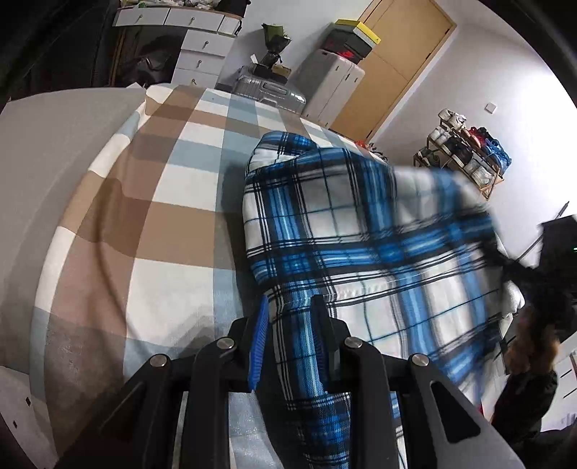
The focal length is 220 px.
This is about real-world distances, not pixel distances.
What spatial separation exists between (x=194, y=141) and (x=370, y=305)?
284mm

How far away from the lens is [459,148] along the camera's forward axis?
102.9 cm

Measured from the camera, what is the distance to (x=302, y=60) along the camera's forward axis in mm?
1420

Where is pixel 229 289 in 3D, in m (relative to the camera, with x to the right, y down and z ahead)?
(-0.047, 0.031, 0.165)

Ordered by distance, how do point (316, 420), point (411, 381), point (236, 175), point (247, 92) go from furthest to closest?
point (247, 92) → point (236, 175) → point (316, 420) → point (411, 381)

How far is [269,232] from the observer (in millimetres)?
180

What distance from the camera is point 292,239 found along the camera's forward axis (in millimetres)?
182

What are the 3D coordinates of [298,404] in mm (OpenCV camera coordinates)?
(4, 96, 114)

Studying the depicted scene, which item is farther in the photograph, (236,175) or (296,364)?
(236,175)

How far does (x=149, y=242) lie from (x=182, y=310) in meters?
0.062

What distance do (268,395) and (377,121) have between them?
8.257 ft

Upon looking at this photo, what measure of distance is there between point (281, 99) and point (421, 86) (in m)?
1.755

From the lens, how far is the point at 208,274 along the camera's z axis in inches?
6.42

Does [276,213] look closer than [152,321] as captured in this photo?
No

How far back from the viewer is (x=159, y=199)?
0.179 m

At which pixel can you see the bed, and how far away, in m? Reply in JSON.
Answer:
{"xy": [144, 202], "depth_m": 0.169}

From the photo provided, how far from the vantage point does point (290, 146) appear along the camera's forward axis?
0.237 meters

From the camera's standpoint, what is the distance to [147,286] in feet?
0.436

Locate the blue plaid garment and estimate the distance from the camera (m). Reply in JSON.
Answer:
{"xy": [325, 231], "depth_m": 0.193}
